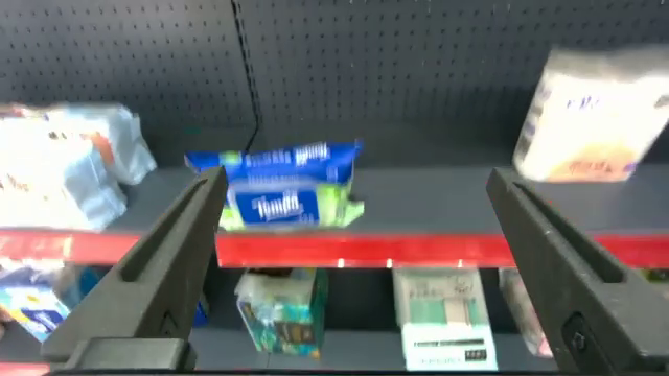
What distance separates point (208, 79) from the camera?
0.657m

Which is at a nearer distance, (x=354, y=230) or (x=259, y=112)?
(x=354, y=230)

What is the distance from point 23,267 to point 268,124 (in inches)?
23.41

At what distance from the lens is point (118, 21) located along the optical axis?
2.003ft

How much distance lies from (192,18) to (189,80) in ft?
0.370

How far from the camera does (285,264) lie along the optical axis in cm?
45.6

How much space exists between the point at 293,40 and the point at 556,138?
44.1 centimetres

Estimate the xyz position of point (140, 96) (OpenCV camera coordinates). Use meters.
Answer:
(-0.384, -0.189, 0.685)

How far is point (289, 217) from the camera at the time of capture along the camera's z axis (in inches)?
16.81

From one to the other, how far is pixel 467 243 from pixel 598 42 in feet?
1.479

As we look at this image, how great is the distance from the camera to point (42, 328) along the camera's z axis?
83.0cm

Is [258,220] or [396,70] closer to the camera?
[258,220]

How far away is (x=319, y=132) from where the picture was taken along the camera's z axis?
0.657m

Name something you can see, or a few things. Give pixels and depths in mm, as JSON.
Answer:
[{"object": "blue wipes pack", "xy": [287, 188], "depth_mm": 402}, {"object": "standing pack", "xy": [596, 115], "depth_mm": 409}]

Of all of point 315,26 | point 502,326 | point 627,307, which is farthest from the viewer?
point 502,326

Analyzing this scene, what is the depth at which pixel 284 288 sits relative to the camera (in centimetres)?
62.7

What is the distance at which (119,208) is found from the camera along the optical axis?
49.1cm

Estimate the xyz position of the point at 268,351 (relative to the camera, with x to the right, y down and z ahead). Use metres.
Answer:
(-0.143, 0.347, 0.749)
